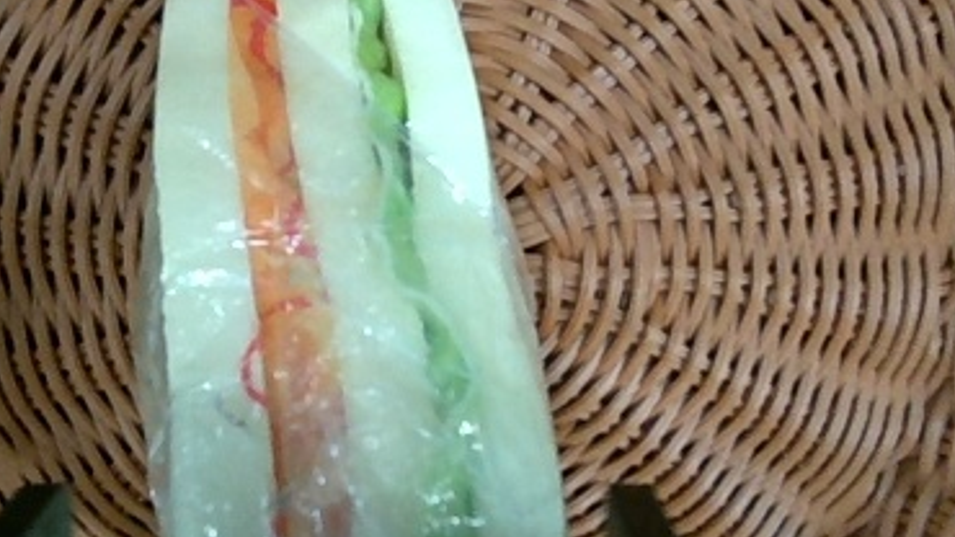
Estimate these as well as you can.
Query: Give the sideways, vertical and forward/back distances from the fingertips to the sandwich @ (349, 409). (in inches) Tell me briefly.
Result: 0.1 inches to the right, 1.2 inches up and 1.3 inches back to reach the sandwich @ (349, 409).
